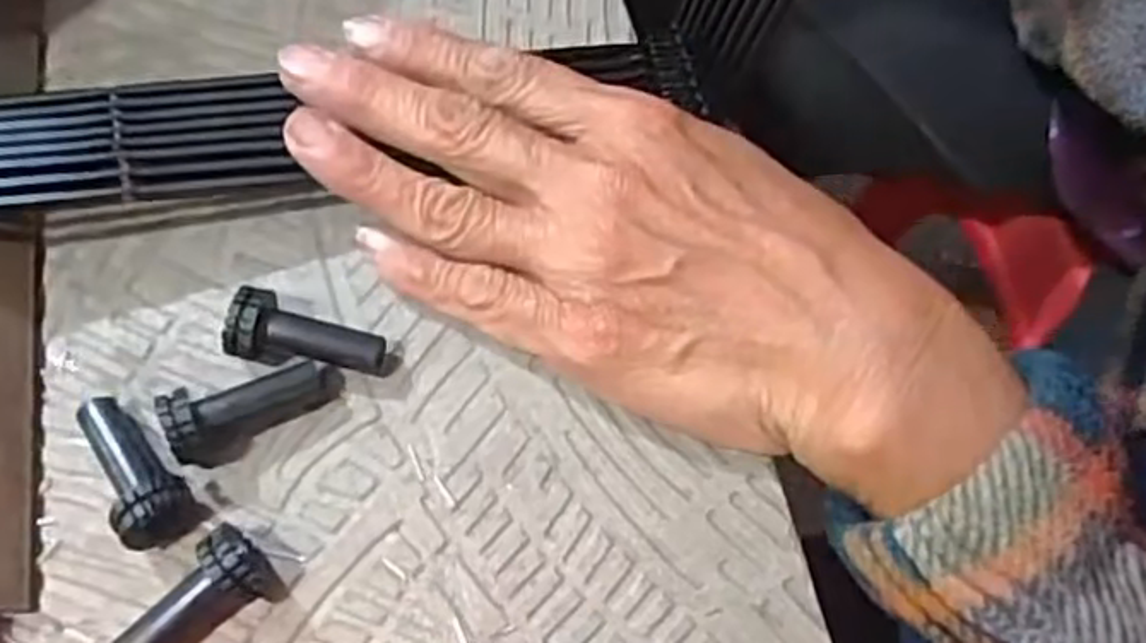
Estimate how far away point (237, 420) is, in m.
0.24
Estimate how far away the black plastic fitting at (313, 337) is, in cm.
25.3
